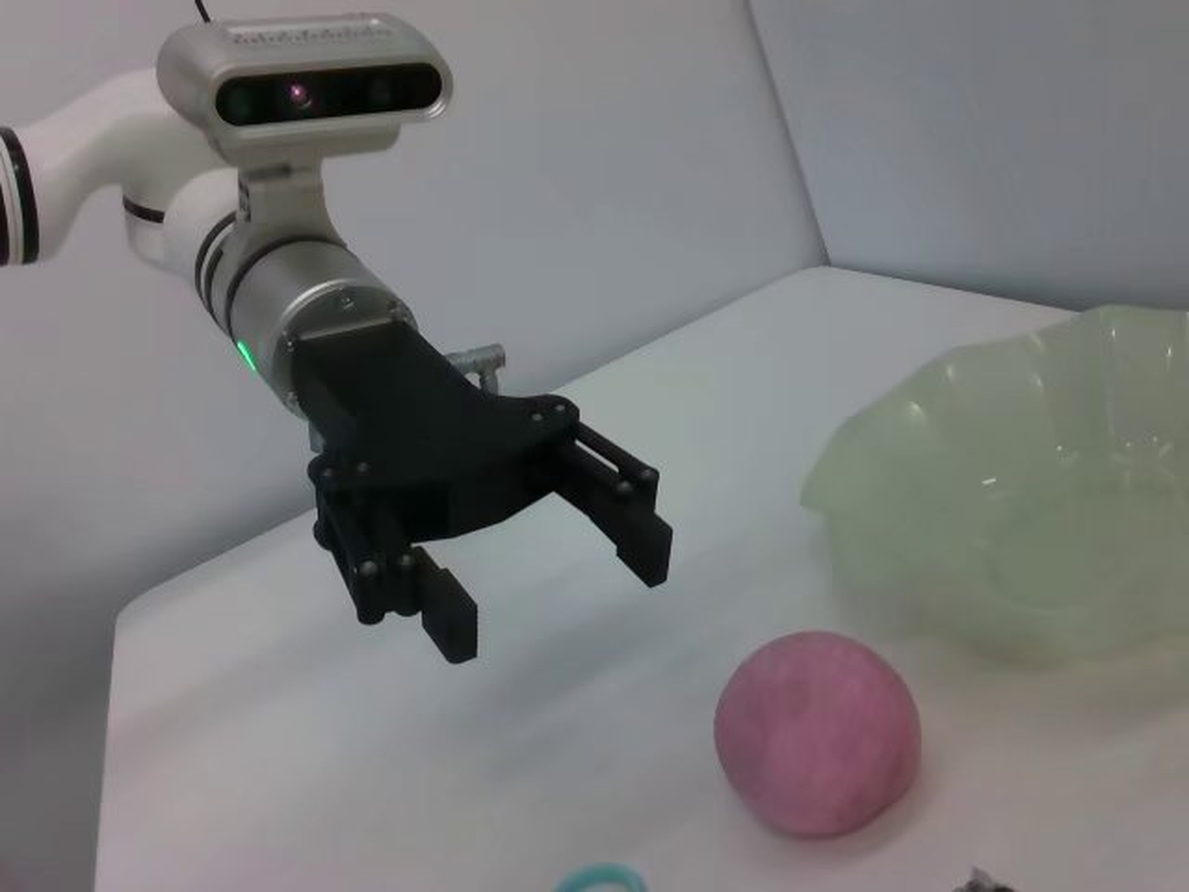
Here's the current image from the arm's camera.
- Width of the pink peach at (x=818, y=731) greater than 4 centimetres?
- yes
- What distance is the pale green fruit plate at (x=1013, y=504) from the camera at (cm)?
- Depth: 49.9 centimetres.
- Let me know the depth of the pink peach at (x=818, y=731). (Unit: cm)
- The depth is 35.8 centimetres.
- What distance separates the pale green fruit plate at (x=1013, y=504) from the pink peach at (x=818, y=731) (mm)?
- About 191 millimetres.
